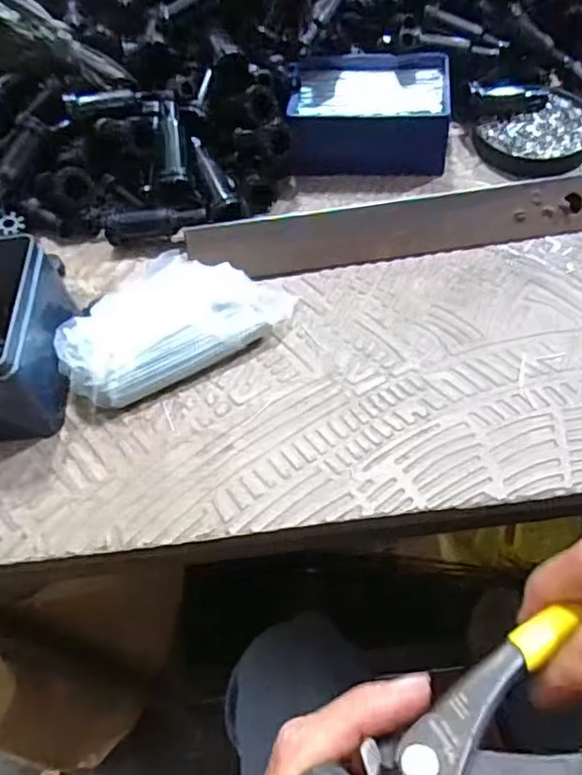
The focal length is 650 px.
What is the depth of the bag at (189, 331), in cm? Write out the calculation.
Opposite edges: (72, 392), (273, 285)
Actual size ≈ 13.1 cm
Size in the image = √((273 − 72)² + (392 − 285)²) = 228 px
Depth = focal length × actual size / size in the image = 650 × 13.1 / 228 = 37.3 cm
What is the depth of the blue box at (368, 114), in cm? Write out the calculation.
Opposite edges: (286, 114), (450, 114)
Actual size ≈ 11.9 cm
Size in the image = 450 − 286 = 164 px
Depth = focal length × actual size / size in the image = 650 × 11.9 / 164 = 47.2 cm
